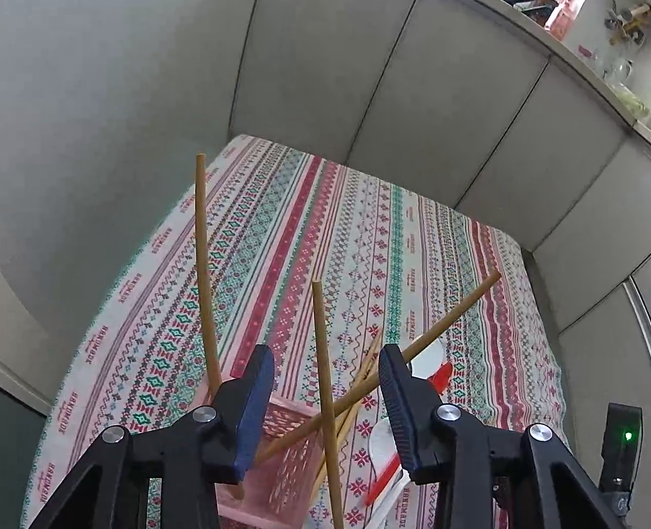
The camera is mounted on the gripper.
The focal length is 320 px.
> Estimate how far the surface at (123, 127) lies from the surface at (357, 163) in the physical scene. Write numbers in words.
Seventy-two centimetres.
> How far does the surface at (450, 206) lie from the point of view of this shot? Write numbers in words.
One hundred three centimetres.
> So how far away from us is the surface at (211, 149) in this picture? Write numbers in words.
Eighty-nine centimetres.
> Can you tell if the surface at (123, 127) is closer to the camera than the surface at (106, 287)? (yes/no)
Yes.
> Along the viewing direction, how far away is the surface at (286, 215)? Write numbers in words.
Forty-two centimetres.
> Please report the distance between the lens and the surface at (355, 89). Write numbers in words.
Eighty centimetres.
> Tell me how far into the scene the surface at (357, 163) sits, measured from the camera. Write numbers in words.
Ninety-eight centimetres.
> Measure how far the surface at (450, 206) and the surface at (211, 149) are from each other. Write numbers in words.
Eighty-one centimetres.
